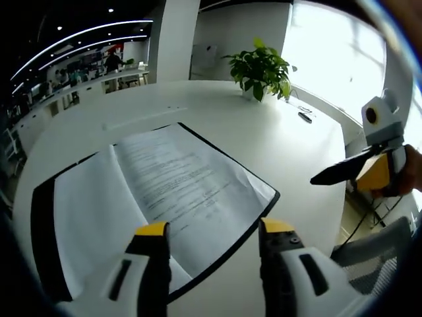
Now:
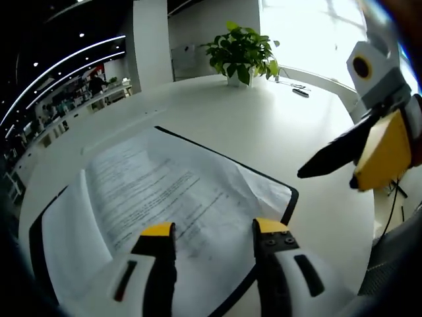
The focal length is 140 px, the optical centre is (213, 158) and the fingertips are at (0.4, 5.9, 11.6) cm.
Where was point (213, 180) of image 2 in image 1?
[225, 173]
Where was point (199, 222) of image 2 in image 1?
[214, 198]
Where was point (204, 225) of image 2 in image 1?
[217, 200]
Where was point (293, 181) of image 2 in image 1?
[278, 187]
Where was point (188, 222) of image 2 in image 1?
[206, 196]
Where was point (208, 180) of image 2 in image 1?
[222, 172]
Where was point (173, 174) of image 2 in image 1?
[196, 163]
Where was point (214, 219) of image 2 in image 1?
[223, 198]
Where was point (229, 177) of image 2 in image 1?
[236, 173]
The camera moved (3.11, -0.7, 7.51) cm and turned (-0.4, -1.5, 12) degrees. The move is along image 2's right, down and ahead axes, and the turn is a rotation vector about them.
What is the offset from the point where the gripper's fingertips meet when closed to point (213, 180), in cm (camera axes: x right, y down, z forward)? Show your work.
Same point in image 1: (225, 173)
Lens distortion: small
Without the rotation = (225, 173) rotated by (0.4, 1.5, -12) degrees = (231, 169)
Parallax in x = 231 - 213 = 18 px
Pixels from centre = 231 - 213 = 18 px
Depth = (focal length * move right - pixels from centre * move ahead) / parallax = (140 * 3.11 - 18 * 7.51) / 18 = (435.4 - 135.18) / 18 = 300.22 / 18 = 16.7 cm
Right of the camera = (x - centre x) * depth / focal length = (213 - 213) * 16.7 / 140 = 0.0 cm
Down from the camera = (y - centre y) * depth / focal length = (180 - 158) * 16.7 / 140 = 2.6 cm
From the fingertips = (right, down, depth) - fingertips = (0.0, 2.6, 16.7) - (0.4, 5.9, 11.6) = (-0.4, -3.3, 5.1) cm
If I closed now, would that point be between the fingertips? no
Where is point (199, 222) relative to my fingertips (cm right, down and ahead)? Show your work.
Same point in image 1: (214, 198)
Lens distortion: small
Without the rotation = (214, 198) rotated by (0.4, 1.5, -12) degrees = (226, 196)
Parallax in x = 226 - 199 = 27 px
Pixels from centre = 226 - 213 = 13 px
Depth = (focal length * move right - pixels from centre * move ahead) / parallax = (140 * 3.11 - 13 * 7.51) / 27 = (435.4 - 97.63) / 27 = 337.77 / 27 = 12.5 cm
Right of the camera ~ -1.3 cm
Down from the camera ~ 6.2 cm
From the fingertips = (right, down, depth) - fingertips = (-1.3, 6.2, 12.5) - (0.4, 5.9, 11.6) = (-1.7, 0.3, 0.9) cm
If I closed now, would that point be between the fingertips? maybe
